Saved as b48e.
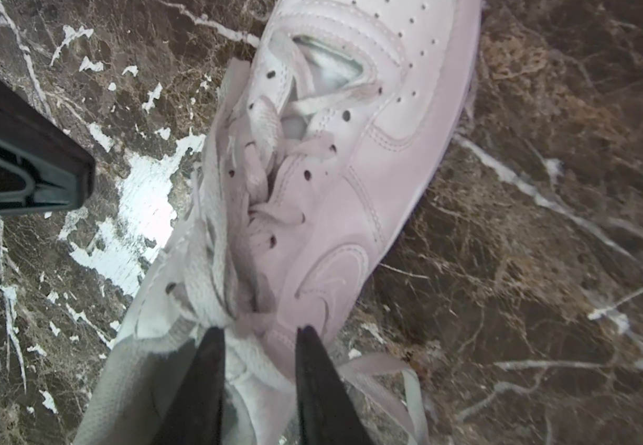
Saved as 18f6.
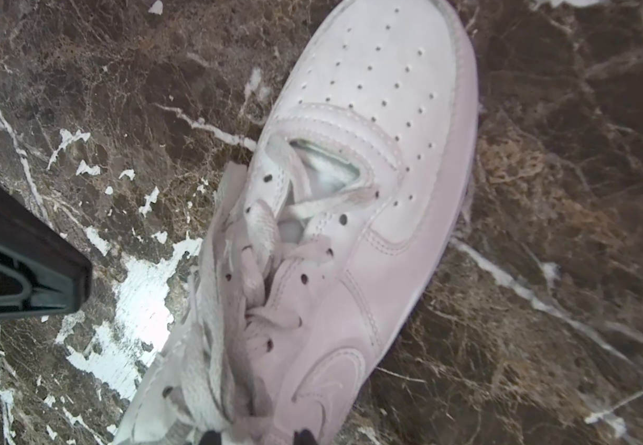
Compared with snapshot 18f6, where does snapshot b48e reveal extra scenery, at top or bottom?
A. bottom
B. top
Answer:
A
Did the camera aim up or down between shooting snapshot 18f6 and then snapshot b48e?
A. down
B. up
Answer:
A
